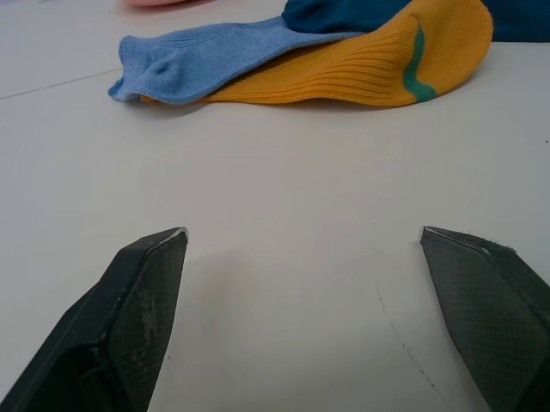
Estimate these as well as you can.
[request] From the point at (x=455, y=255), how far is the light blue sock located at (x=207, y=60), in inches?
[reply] 7.2 in.
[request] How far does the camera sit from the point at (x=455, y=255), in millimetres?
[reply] 81 mm.
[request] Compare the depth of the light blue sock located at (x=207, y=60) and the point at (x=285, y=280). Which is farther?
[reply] The light blue sock located at (x=207, y=60).
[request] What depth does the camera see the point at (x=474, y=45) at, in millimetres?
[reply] 165 mm.
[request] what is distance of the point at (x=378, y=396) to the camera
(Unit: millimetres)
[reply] 82 mm.
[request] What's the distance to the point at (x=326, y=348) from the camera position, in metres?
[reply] 0.092 m.
